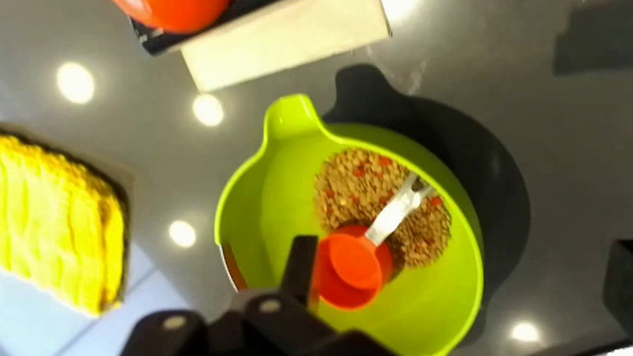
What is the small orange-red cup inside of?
The green bowl.
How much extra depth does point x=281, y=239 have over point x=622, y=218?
7.5 cm
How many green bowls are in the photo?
There is one green bowl.
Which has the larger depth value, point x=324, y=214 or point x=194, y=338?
point x=324, y=214
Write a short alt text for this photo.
A robot gripper reaches into a bowl of dry, grainy food on a shiny grey surface.
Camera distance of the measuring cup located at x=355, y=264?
43.0 cm
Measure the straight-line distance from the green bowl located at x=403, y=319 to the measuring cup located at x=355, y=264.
5.8 cm
